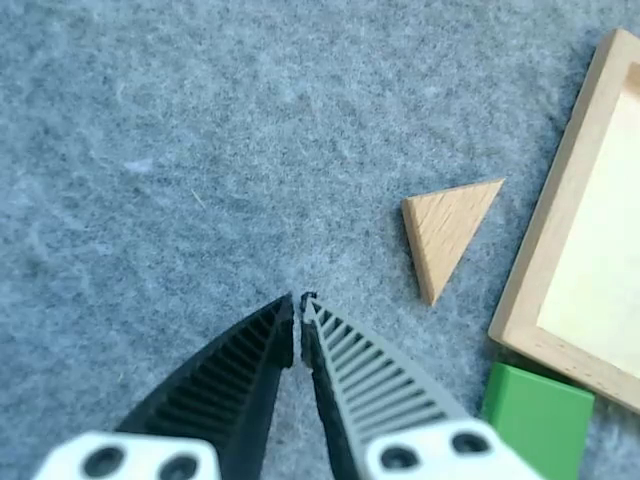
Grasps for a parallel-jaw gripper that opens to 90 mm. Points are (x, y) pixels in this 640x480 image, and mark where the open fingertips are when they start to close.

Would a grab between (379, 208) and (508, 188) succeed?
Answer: Yes

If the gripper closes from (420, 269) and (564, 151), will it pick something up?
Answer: No

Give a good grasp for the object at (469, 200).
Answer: [[373, 301], [522, 174]]

